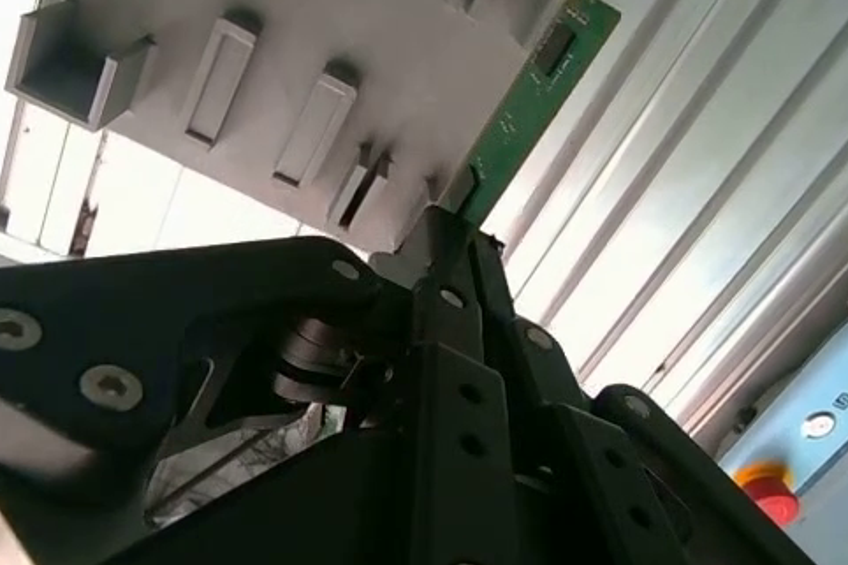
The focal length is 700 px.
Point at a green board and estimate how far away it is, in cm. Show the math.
Pixel: (583, 25)
Opposite edges: (461, 213), (599, 0)
Apparent span = sqrt((599 - 461)^2 + (213 - 0)^2) = 254 px
Physical span ≈ 5.6 cm
Distance = focal length * physical span / apparent span = 700 * 5.6 / 254 = 15.4 cm
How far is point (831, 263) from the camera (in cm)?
35.9
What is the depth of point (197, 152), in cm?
32.7
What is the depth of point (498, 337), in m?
0.131
